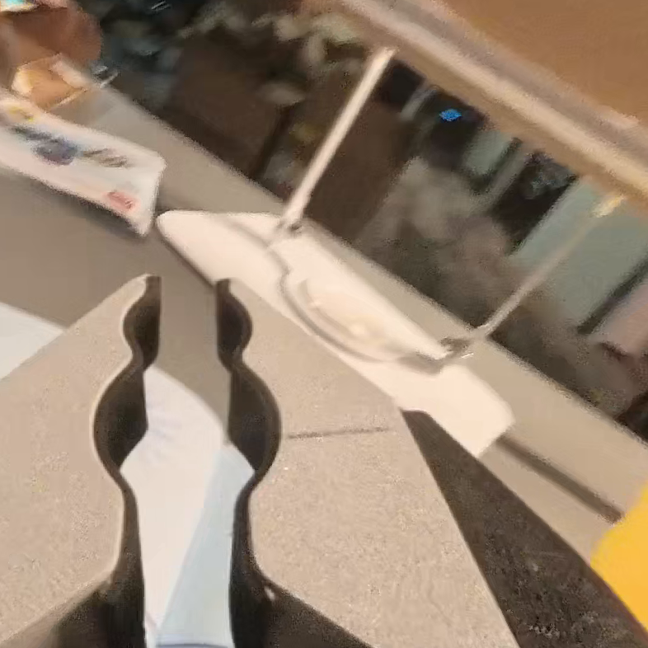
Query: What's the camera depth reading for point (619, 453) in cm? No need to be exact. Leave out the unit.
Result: 54
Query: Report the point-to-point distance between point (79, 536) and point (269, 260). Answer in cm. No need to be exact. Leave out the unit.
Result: 38
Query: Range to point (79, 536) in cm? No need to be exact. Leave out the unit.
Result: 7
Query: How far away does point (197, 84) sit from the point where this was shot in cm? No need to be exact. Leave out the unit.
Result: 278
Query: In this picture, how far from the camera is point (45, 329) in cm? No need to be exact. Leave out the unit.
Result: 24
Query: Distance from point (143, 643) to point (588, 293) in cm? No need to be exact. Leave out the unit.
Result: 446
